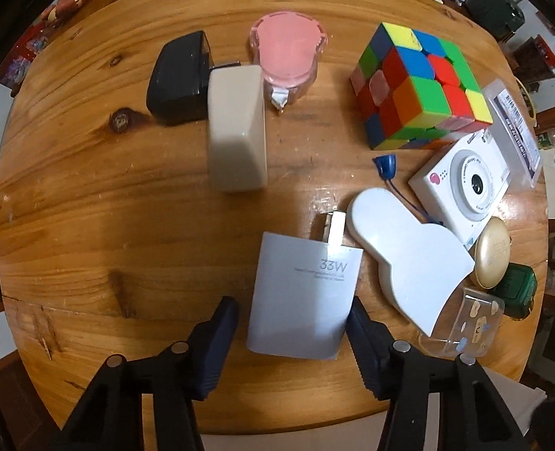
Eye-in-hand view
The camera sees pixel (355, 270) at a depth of 9.6 centimetres.
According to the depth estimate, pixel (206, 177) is 11.8 centimetres from the camera.
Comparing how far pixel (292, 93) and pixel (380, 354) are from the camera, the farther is pixel (292, 93).
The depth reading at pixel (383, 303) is 12.0 centimetres.
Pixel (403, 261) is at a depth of 10.0 centimetres.
